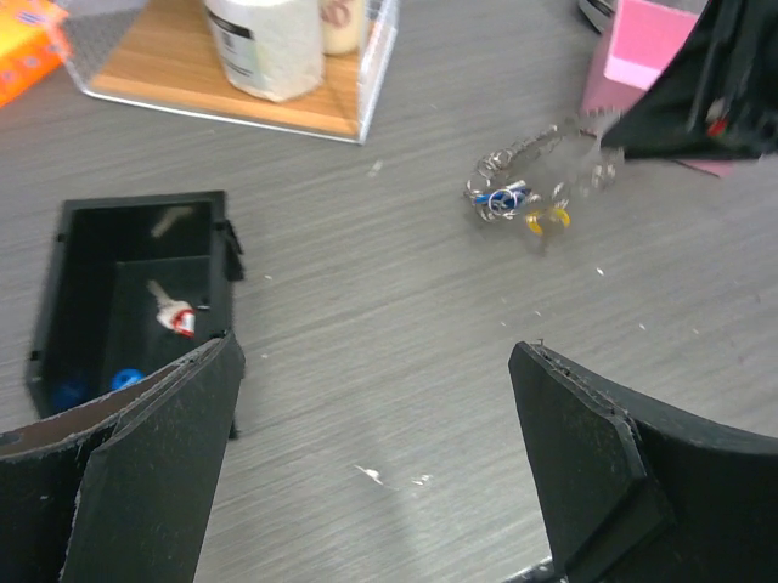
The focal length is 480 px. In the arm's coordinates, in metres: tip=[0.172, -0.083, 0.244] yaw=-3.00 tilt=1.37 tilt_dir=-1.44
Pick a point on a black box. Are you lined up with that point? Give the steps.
Black box: at (99, 330)
Where the gripper would land, going straight down: (364, 467)
Gap right in the picture ≈ -0.211 m
Gap up in the picture ≈ 0.096 m
Picture right, in the arm's axes = (cos(yaw), sin(yaw)) = (cos(-3.00), sin(-3.00)) = (-0.990, -0.141)
Picture up, in the arm's axes = (-sin(yaw), cos(yaw)) = (0.141, -0.990)
Move = gap right × picture right + gap up × picture up = -0.211 × (-0.990, -0.141) + 0.096 × (0.141, -0.990) = (0.222, -0.065) m
New position = tip + move = (0.172, -0.083) + (0.222, -0.065) = (0.394, -0.148) m
Length of the move = √(0.222² + (-0.065)²) = 0.231 m
Lined up (within 0.02 m)? 0.231 ≥ 0.02, so no
